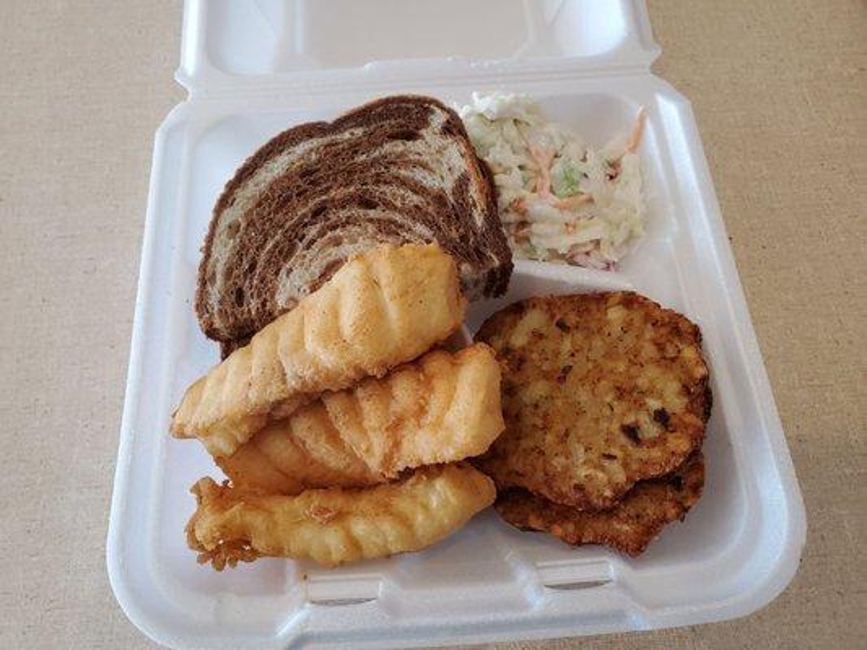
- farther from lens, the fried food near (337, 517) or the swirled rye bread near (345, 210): the swirled rye bread
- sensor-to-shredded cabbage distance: 49.0 cm
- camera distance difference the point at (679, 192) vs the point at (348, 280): 7.5 cm
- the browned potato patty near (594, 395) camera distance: 42.9 cm
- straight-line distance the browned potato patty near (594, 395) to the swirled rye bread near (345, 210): 12.2 cm
